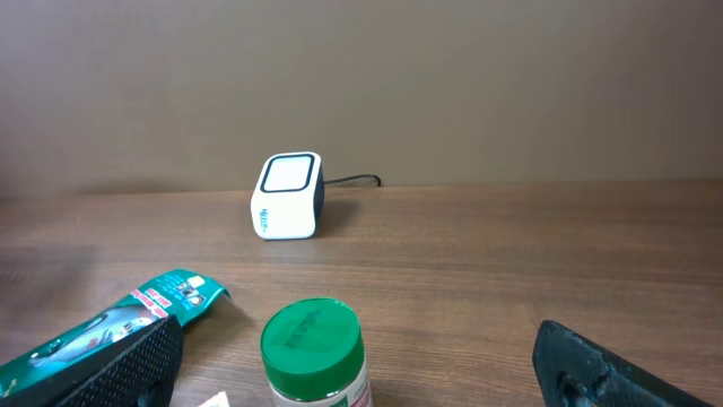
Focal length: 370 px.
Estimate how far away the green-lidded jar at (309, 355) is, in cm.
22.5
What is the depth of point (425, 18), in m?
0.509
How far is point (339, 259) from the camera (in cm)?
45.8
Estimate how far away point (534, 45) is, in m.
0.497
